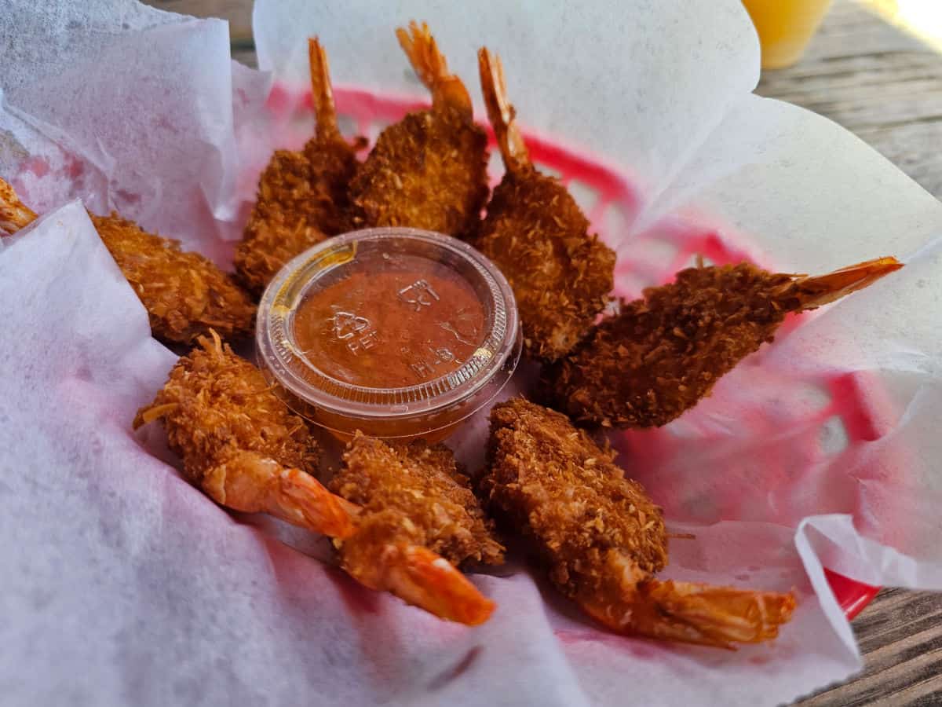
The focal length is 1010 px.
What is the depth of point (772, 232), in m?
0.27
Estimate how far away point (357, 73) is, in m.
0.32
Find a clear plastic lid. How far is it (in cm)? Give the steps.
Pixel: (388, 331)
Endpoints: (256, 335), (518, 328)
Size in the image = √((518 - 256)² + (335 - 328)²) = 262 px
Real size ≈ 6.6 cm
Distance from the camera = focal length × real size / size in the image = 1010 × 6.6 / 262 = 25.4 cm
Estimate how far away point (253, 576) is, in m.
0.21
